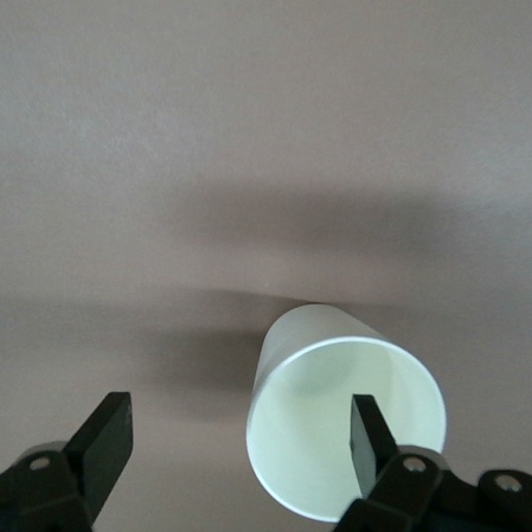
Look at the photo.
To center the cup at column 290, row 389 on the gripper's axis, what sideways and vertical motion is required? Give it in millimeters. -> 22 millimeters to the right, 22 millimeters down
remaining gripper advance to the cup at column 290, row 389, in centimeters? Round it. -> approx. 9 centimeters
